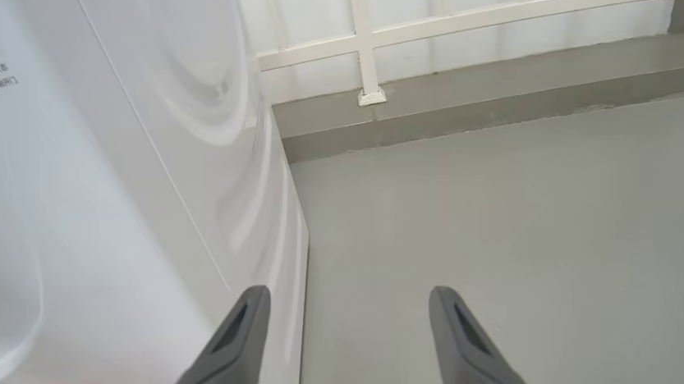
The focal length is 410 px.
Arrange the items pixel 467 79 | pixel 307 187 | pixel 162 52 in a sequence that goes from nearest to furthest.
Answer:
1. pixel 162 52
2. pixel 307 187
3. pixel 467 79

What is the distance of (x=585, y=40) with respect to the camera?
3.721ft

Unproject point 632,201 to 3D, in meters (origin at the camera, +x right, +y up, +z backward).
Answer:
(0.493, -0.016, -0.681)

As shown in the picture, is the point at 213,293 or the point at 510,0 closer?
the point at 213,293

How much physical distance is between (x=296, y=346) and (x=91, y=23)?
17.70 inches

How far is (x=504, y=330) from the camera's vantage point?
0.533 metres

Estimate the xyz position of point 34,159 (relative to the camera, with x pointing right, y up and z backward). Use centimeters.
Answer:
(-16.8, 1.8, -21.7)

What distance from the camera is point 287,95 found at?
1135 millimetres

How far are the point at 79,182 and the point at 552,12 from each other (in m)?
1.112

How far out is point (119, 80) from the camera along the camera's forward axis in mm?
244

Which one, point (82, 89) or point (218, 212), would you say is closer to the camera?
point (82, 89)

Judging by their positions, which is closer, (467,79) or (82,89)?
(82,89)

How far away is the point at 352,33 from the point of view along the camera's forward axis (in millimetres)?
1051

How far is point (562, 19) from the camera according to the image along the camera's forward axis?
110.7cm

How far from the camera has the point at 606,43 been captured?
3.628 ft

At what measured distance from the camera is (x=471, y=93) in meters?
1.021

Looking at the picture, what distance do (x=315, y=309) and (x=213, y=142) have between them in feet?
1.148

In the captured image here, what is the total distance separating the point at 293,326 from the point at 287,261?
0.306 ft

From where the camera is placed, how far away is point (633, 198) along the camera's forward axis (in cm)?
68.8

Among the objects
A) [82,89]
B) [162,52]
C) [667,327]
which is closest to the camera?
[82,89]

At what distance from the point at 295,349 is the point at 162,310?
284 mm

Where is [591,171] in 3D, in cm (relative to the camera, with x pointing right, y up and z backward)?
(47.3, 3.8, -76.9)

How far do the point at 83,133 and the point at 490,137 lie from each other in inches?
34.71
